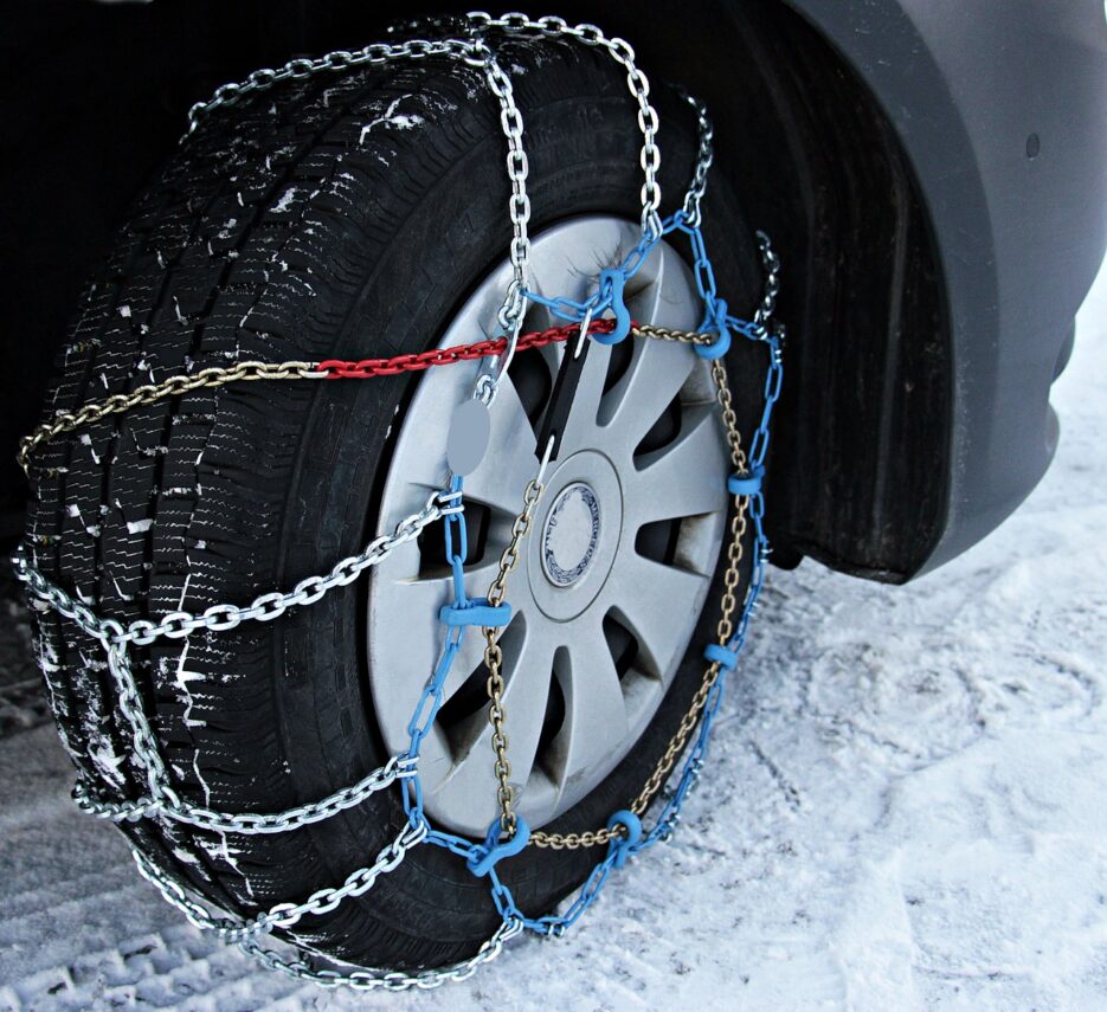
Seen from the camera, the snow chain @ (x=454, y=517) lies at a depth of 1.2 meters.
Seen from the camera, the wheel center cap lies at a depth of 1.3 meters.
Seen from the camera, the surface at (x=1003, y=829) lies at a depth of 1.5 meters.
